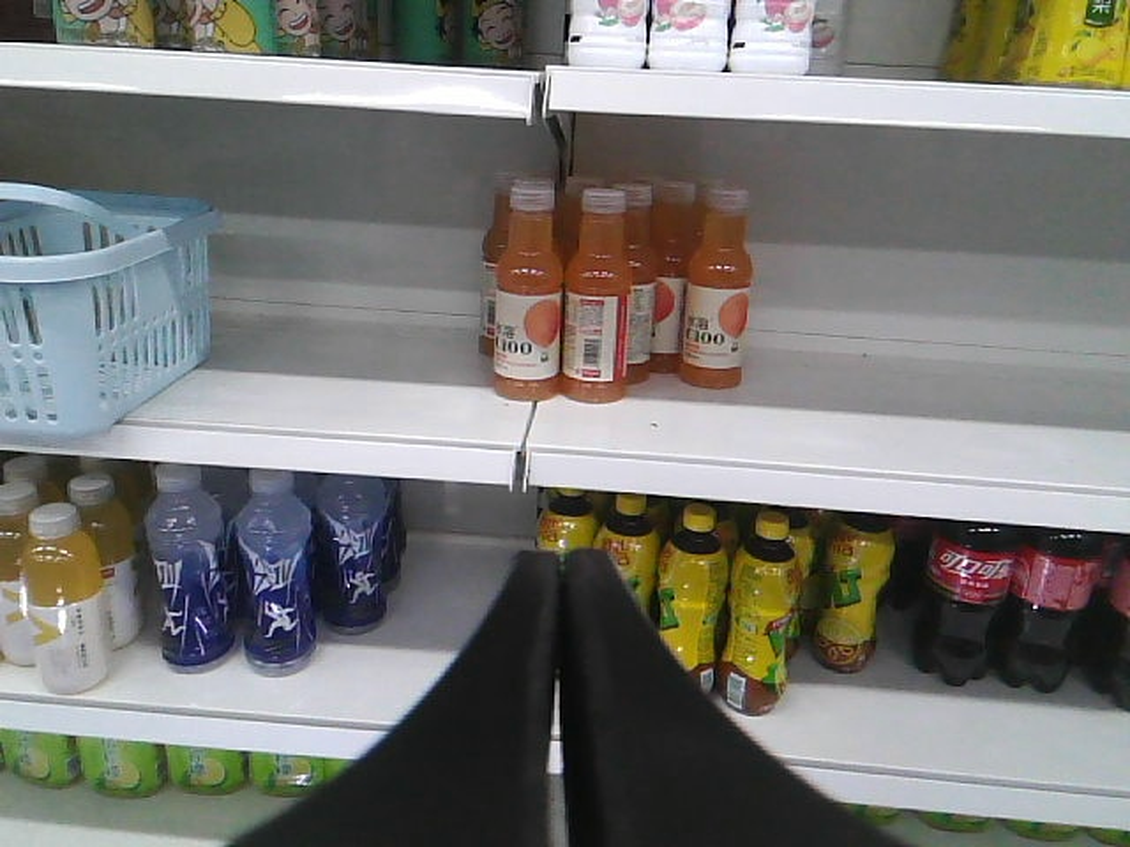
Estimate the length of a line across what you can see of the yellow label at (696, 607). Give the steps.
Physical span ≈ 5.9 cm
Opposite edges: (659, 603), (720, 611)
Apparent span = sqrt((720 - 659)^2 + (611 - 603)^2) = 62 px
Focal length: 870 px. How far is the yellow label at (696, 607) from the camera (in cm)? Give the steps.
Distance = focal length * physical span / apparent span = 870 * 5.9 / 62 = 82.8 cm
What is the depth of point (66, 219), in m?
0.866
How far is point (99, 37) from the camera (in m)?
0.654
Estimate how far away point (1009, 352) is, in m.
1.006
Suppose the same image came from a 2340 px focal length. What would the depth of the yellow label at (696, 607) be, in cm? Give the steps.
Distance = focal length * physical span / apparent span = 2340 * 5.9 / 62 = 222.7 cm
